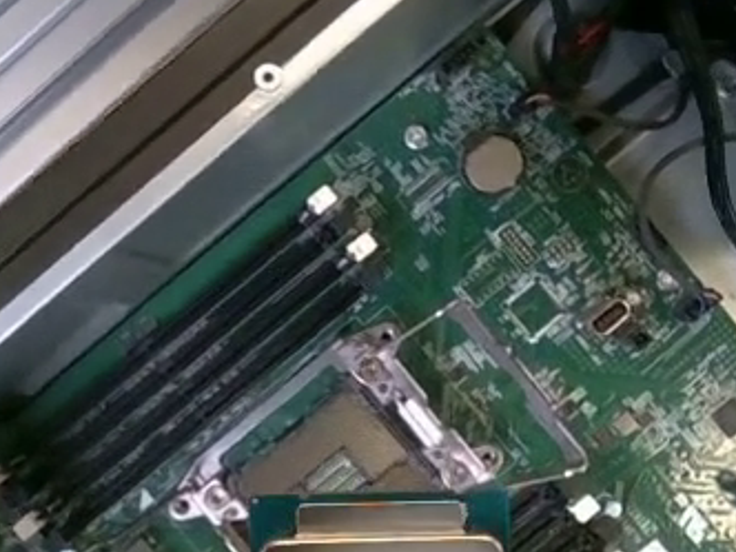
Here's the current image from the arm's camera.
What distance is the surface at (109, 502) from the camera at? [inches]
11.8in

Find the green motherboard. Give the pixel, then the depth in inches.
(650, 448), 12.2in

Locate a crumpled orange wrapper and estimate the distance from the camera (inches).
I don't see the crumpled orange wrapper anywhere in the frame.

